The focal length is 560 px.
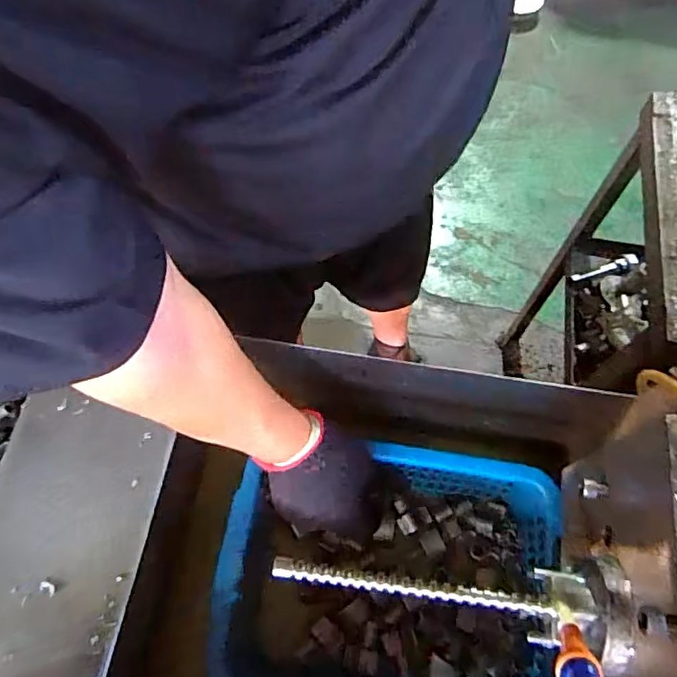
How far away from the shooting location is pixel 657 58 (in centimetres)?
196.7

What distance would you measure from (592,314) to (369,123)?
0.673 meters

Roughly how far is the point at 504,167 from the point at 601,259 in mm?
752

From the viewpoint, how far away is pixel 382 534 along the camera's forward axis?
59.2 cm

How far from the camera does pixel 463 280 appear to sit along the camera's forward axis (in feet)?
4.636

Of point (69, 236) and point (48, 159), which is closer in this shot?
point (48, 159)

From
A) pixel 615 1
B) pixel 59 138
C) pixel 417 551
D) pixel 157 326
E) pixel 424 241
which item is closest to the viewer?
pixel 59 138

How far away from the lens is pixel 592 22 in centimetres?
204.8

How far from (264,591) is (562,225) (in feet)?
4.351

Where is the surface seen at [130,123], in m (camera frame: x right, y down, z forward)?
(-0.089, -0.093, 0.247)

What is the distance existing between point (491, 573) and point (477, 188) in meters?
1.192

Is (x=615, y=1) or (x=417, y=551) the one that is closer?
(x=417, y=551)

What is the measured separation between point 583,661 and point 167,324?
306 mm

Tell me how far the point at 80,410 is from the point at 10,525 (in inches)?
4.47

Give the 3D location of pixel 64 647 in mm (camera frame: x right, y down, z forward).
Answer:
(-225, 255, 475)

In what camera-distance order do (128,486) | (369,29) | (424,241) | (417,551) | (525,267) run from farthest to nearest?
(525,267), (424,241), (417,551), (128,486), (369,29)

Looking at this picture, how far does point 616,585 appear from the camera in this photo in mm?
367

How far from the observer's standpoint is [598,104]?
2.052 meters

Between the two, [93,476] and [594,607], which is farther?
[93,476]

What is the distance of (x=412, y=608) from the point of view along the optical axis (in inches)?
22.68

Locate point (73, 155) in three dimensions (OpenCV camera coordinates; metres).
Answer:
(-0.106, -0.074, 0.232)

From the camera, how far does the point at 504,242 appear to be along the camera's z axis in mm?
1488

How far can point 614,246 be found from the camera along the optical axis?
3.051ft
